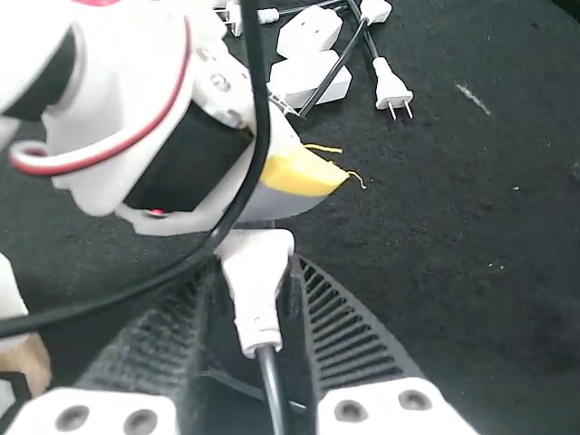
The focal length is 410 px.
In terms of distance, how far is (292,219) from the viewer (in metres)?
0.24

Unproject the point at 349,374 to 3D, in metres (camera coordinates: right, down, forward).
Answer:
(0.013, 0.033, 0.083)

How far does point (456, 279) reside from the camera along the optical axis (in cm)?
23.6

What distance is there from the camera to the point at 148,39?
0.293ft

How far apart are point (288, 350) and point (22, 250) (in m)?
0.14

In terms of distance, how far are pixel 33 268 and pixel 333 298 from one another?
0.17m

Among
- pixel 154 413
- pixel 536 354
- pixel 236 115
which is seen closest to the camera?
pixel 154 413

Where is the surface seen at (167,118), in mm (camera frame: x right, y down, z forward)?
(-26, -21, 91)

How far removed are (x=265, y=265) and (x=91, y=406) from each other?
0.06m

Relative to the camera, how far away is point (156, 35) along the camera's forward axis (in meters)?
0.09

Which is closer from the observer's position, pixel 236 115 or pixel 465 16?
pixel 236 115

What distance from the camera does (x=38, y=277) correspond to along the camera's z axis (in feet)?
0.67

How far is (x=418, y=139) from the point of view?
281 mm

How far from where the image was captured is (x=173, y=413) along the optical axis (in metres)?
0.07

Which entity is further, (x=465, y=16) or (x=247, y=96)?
(x=465, y=16)

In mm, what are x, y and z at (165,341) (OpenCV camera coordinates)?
(-26, 28, 90)

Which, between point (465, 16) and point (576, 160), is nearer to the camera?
point (576, 160)

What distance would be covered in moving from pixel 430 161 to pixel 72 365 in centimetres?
23.5

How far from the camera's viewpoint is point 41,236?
21.4 centimetres

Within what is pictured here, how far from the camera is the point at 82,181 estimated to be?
9.7 cm

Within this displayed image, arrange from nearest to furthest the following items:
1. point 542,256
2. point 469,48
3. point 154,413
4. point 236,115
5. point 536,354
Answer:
point 154,413, point 236,115, point 536,354, point 542,256, point 469,48

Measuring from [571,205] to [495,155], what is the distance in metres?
0.06

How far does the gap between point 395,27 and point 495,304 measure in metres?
0.23
